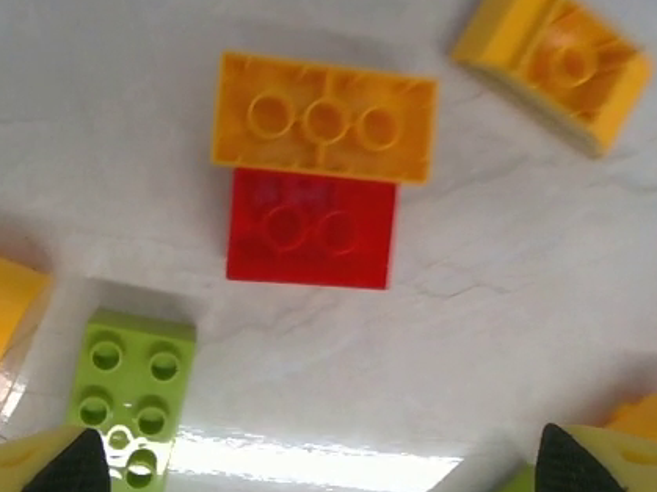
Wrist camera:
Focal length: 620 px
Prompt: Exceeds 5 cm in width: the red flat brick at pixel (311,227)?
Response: No.

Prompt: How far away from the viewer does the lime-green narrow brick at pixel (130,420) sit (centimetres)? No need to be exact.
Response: Roughly 18 cm.

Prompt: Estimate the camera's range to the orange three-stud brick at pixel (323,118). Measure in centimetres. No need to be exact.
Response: Roughly 18 cm.

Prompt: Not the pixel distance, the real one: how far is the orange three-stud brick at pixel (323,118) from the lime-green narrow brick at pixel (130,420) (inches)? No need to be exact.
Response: Roughly 4 in.

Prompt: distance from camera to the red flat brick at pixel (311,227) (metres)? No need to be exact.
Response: Roughly 0.18 m.

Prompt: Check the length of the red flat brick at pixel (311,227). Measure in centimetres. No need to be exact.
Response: Roughly 5 cm.

